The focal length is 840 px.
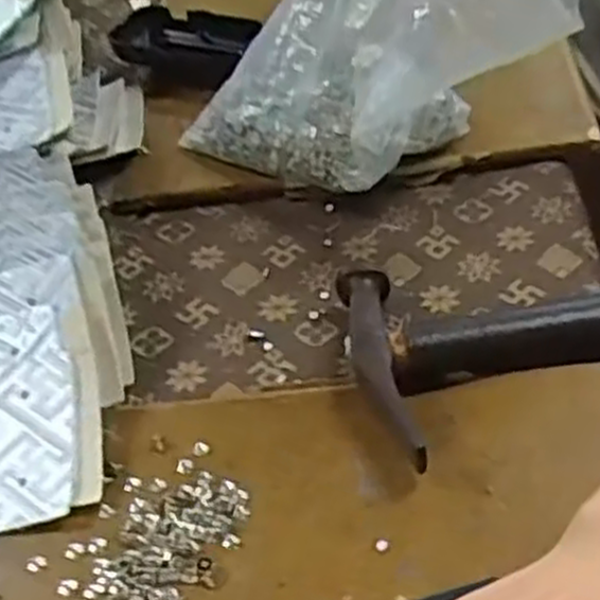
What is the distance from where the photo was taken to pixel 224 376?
47.4 cm

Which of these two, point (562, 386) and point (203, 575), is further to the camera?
point (562, 386)

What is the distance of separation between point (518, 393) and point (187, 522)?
174 millimetres

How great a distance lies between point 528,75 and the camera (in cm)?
60.5

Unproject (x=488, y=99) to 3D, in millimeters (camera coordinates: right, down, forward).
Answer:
(138, -142, 626)

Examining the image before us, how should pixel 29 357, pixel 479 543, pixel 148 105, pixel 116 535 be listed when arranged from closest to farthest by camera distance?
1. pixel 479 543
2. pixel 116 535
3. pixel 29 357
4. pixel 148 105

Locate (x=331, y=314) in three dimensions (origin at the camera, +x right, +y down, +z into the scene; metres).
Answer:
(0.019, 0.010, 0.491)

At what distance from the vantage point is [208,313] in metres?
0.51

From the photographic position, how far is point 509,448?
0.40 meters

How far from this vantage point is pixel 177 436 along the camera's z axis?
1.432 ft

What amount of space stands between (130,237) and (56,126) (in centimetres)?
7.4

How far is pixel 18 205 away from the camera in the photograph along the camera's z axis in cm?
52.6

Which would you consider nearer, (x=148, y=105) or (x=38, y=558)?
(x=38, y=558)

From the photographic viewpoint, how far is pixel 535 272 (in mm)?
482

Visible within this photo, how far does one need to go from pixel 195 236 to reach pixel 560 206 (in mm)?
227

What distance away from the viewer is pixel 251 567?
14.81 inches

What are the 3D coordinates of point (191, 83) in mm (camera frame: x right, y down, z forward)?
(-73, -151, 667)

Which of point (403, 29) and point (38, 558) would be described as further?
point (403, 29)

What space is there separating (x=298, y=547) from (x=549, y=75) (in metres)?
0.39

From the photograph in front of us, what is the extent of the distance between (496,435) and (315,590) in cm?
11.7

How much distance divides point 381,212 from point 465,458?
0.20 m

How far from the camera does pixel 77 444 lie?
43.0 cm

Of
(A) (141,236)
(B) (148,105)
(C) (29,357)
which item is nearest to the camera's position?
(C) (29,357)
